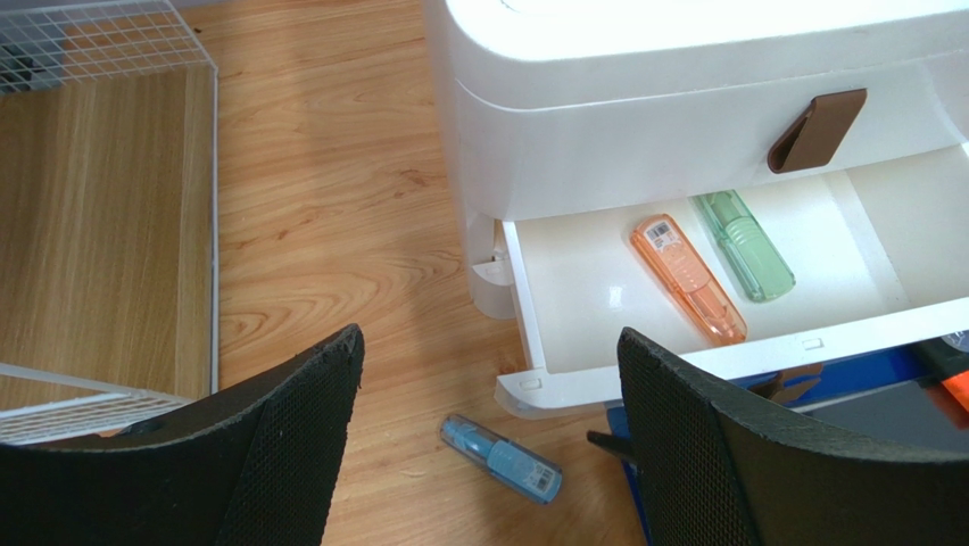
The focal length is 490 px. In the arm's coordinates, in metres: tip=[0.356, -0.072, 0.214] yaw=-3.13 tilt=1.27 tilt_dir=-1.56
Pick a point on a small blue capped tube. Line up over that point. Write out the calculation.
Small blue capped tube: pixel (500, 460)
Going straight down, the gripper lands at: (491, 418)
Gap right in the image ≈ 0.007 m
Gap up in the image ≈ -0.027 m
Image right, in the arm's axes = (cos(yaw), sin(yaw)) = (cos(-3.13), sin(-3.13)) = (-1.000, -0.012)
Image up, in the arm's axes = (-sin(yaw), cos(yaw)) = (0.012, -1.000)
Move = gap right * image right + gap up * image up = 0.007 * (-1.000, -0.012) + (-0.027) * (0.012, -1.000) = (-0.007, 0.027) m
Target = tip + move = (0.356, -0.072) + (-0.007, 0.027) = (0.349, -0.045) m
Distance to move = sqrt((-0.007)^2 + 0.027^2) = 0.028 m
Lined up before the move (within 0.02 m)? 0.028 >= 0.02, so no
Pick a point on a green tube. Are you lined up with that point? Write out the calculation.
Green tube: pixel (744, 245)
Going straight down, the gripper lands at: (491, 418)
Gap right in the image ≈ 0.144 m
Gap up in the image ≈ 0.086 m
Image right, in the arm's axes = (cos(yaw), sin(yaw)) = (cos(-3.13), sin(-3.13)) = (-1.000, -0.012)
Image up, in the arm's axes = (-sin(yaw), cos(yaw)) = (0.012, -1.000)
Move = gap right * image right + gap up * image up = 0.144 * (-1.000, -0.012) + 0.086 * (0.012, -1.000) = (-0.143, -0.088) m
Target = tip + move = (0.356, -0.072) + (-0.143, -0.088) = (0.213, -0.160) m
Distance to move = sqrt((-0.143)^2 + (-0.088)^2) = 0.168 m
Lined up (within 0.02 m)? 0.168 >= 0.02, so no
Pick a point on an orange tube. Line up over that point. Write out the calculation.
Orange tube: pixel (688, 279)
Going straight down, the gripper lands at: (491, 418)
Gap right in the image ≈ 0.110 m
Gap up in the image ≈ 0.066 m
Image right, in the arm's axes = (cos(yaw), sin(yaw)) = (cos(-3.13), sin(-3.13)) = (-1.000, -0.012)
Image up, in the arm's axes = (-sin(yaw), cos(yaw)) = (0.012, -1.000)
Move = gap right * image right + gap up * image up = 0.110 * (-1.000, -0.012) + 0.066 * (0.012, -1.000) = (-0.109, -0.067) m
Target = tip + move = (0.356, -0.072) + (-0.109, -0.067) = (0.247, -0.139) m
Distance to move = sqrt((-0.109)^2 + (-0.067)^2) = 0.128 m
Lined up before the move (within 0.02 m)? 0.128 >= 0.02, so no
